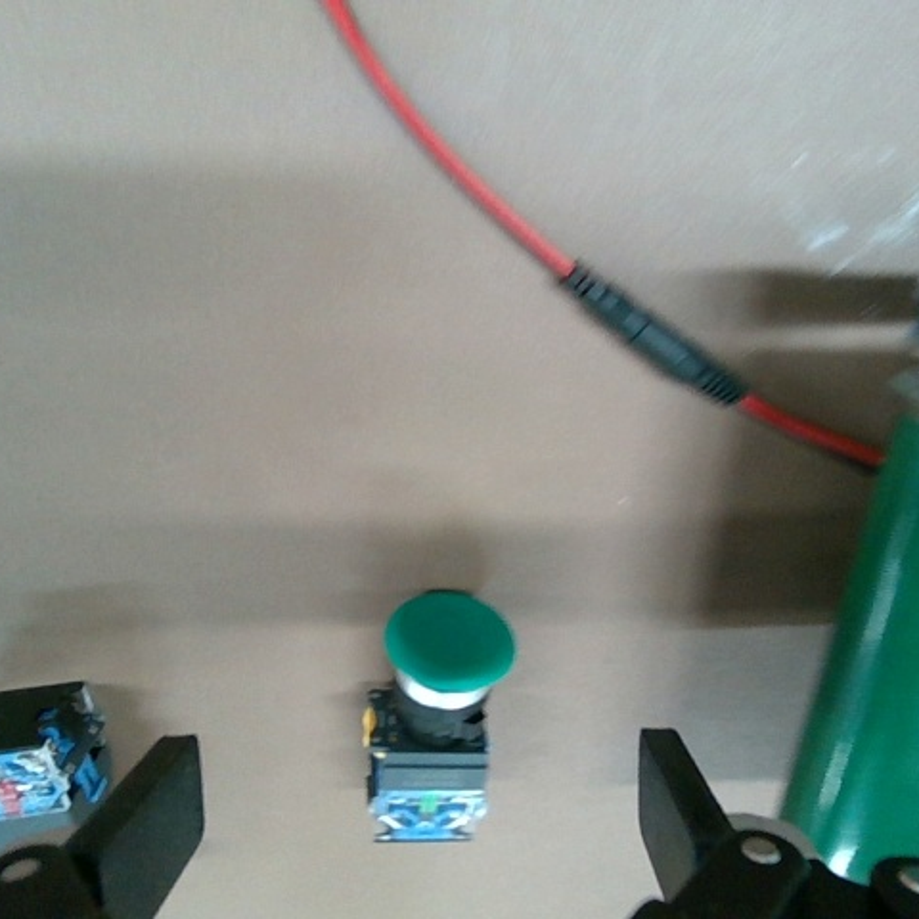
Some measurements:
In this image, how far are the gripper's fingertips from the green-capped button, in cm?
~5.0 centimeters
